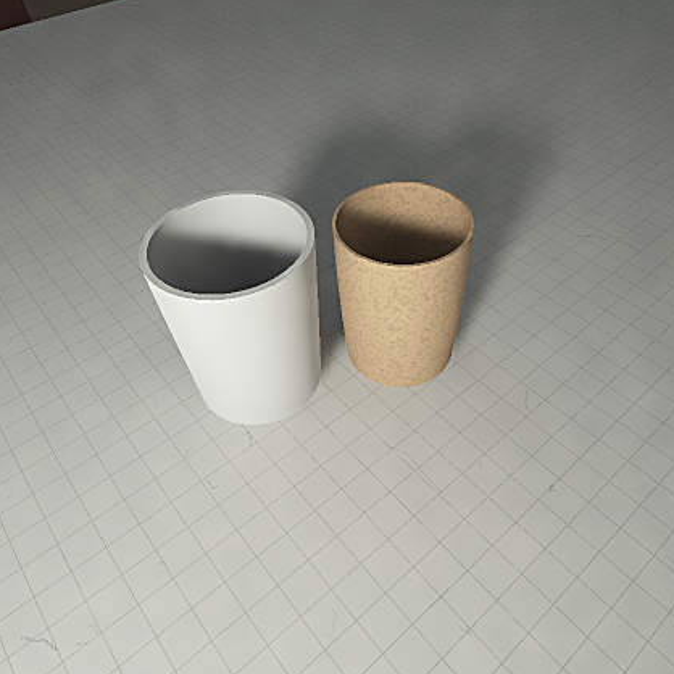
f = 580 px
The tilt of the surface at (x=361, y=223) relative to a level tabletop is 89°.
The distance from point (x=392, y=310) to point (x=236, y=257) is 89 mm.
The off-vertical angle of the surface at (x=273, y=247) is 3°.
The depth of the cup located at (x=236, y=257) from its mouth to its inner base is 87 mm.
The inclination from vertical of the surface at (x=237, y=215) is 2°.
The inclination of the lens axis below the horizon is 48°.
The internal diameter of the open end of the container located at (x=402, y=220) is 61 mm.
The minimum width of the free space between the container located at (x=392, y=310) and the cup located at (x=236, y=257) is 9 mm.
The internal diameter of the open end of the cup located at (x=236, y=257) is 68 mm.
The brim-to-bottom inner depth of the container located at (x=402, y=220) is 80 mm.
